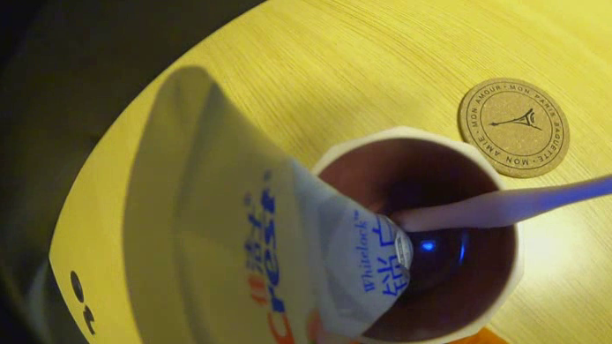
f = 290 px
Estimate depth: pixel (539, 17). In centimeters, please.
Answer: 17.9 cm
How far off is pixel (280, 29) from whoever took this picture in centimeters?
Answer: 26.5 cm
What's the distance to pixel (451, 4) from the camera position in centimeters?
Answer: 21.5 cm
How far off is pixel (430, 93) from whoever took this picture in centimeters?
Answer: 18.6 cm
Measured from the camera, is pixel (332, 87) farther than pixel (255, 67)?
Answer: No
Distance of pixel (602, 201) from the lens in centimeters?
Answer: 11.2 cm
